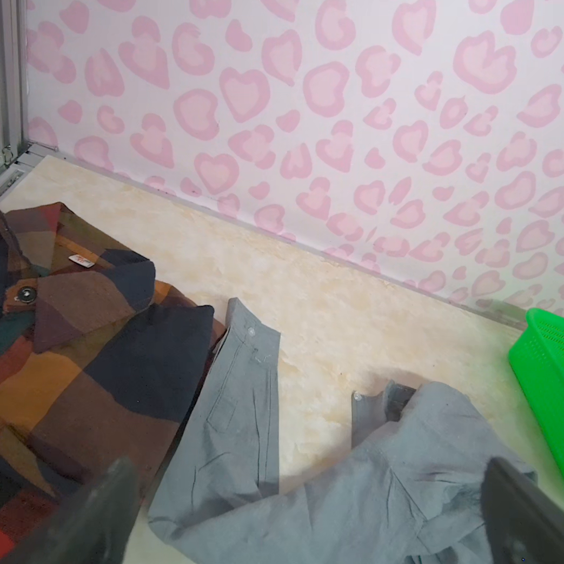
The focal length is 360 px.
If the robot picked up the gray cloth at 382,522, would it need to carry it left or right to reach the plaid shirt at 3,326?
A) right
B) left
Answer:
B
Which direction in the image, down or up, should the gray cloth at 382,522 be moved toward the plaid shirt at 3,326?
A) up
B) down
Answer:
A
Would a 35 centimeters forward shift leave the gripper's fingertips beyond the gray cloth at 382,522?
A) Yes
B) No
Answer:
A
